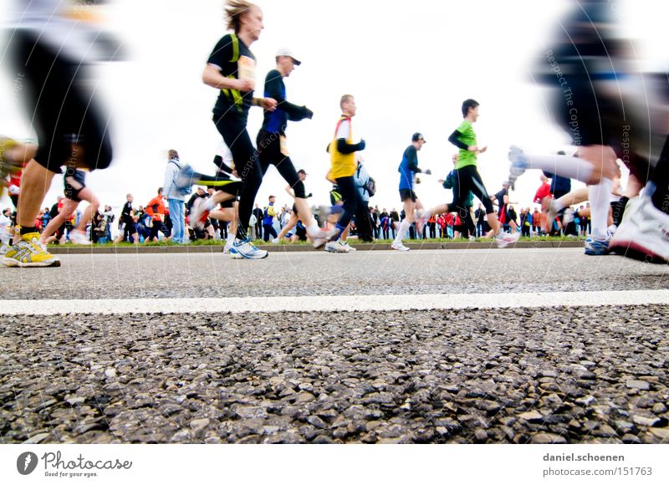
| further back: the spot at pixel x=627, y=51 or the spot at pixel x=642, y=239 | spot at pixel x=642, y=239 |
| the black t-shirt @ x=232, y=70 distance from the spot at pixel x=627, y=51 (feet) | 9.7 |
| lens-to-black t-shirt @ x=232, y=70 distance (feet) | 14.6 |
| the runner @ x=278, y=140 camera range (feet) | 15.2 |
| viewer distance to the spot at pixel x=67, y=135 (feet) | 14.3 |
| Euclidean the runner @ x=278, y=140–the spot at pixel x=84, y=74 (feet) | 4.4 |
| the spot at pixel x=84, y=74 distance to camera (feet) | 14.0 |
